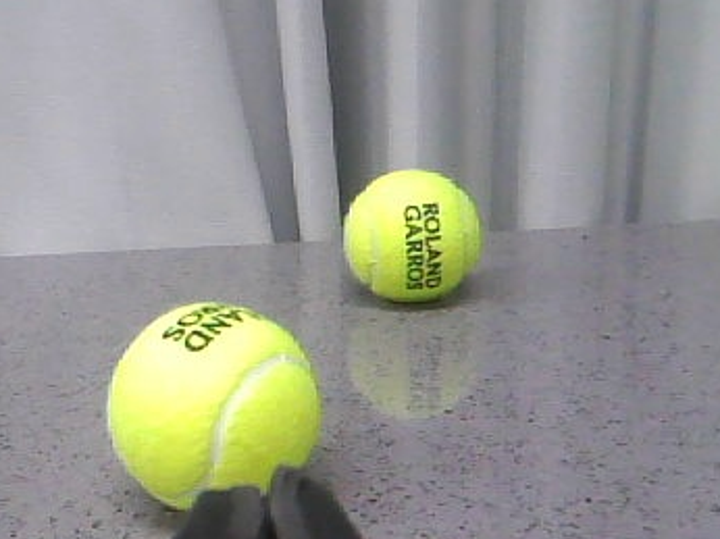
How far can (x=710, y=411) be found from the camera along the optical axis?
39.3 cm

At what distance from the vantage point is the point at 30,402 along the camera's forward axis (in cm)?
42.1

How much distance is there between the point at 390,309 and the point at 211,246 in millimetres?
180

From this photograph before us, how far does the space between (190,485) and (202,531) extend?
20.6 cm

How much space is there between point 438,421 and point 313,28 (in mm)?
313

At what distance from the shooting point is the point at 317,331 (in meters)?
0.495

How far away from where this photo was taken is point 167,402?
0.297m

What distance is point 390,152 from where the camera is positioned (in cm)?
66.6

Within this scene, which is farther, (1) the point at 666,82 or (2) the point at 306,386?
(1) the point at 666,82

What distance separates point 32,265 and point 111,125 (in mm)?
102

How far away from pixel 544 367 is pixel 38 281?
1.027 ft

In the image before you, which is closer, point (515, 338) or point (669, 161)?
point (515, 338)

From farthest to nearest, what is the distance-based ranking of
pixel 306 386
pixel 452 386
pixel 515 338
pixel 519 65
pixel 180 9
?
pixel 519 65, pixel 180 9, pixel 515 338, pixel 452 386, pixel 306 386

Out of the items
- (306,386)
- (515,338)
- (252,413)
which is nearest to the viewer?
(252,413)

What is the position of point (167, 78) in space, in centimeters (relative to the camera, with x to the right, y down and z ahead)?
(-11.7, -11.7, 62.1)

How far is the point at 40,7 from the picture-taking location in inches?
23.84

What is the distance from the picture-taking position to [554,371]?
436 mm

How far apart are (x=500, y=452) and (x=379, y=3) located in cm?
36.0

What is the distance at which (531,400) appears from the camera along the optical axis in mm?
408

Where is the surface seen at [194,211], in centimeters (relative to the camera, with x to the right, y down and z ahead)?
(-10.6, -3.7, 64.8)

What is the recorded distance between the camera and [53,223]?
2.126ft

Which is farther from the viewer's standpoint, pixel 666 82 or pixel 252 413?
pixel 666 82

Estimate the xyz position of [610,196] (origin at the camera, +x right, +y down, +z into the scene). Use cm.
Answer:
(16.1, -4.6, 68.4)
